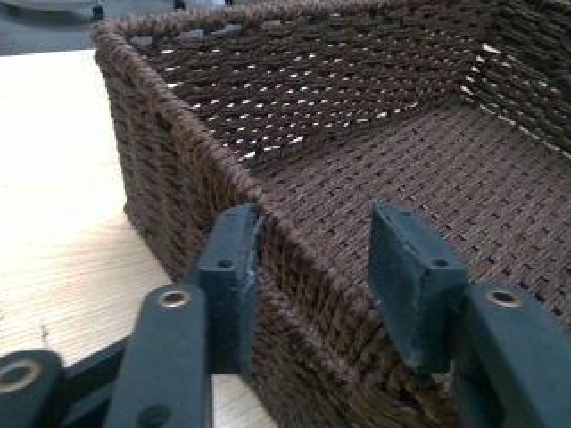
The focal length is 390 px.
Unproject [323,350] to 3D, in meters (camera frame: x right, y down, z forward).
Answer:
(0.011, 0.039, 0.111)

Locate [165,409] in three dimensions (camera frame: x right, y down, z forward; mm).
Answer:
(-15, 24, 48)

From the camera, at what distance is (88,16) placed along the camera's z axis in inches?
65.15

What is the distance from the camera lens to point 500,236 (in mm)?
289

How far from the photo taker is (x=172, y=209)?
184 mm

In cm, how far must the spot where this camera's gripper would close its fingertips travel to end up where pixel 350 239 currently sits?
15.2

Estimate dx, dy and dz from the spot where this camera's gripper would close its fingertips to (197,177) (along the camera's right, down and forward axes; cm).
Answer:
(-3.9, -2.1, 3.2)

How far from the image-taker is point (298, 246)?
100mm

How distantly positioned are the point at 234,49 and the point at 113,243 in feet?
0.455

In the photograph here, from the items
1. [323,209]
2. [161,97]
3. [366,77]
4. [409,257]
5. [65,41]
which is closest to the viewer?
[409,257]

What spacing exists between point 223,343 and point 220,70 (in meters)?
0.189

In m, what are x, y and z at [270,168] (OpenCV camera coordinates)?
(-0.012, -0.034, 0.288)

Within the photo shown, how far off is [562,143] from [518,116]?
4.7 centimetres

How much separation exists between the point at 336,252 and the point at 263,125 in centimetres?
10.2

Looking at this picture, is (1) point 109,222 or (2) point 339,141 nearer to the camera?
(1) point 109,222

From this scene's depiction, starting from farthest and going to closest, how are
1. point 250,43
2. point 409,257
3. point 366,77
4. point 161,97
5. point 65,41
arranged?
point 65,41
point 366,77
point 250,43
point 161,97
point 409,257

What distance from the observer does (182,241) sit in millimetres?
188

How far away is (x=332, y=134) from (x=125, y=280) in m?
0.199

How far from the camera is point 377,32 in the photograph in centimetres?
29.3

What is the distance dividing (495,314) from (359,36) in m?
0.264

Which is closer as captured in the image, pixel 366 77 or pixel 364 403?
pixel 364 403

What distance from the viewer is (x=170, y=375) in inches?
2.05

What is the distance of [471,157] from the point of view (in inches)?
13.71

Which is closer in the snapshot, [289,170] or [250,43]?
[250,43]

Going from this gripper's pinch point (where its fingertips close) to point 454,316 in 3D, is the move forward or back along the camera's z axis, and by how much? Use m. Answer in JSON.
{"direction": "back", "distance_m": 0.039}

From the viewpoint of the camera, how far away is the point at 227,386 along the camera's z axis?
0.192m

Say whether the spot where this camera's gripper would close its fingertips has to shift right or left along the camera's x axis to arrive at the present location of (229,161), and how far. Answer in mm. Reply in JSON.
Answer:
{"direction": "left", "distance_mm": 24}
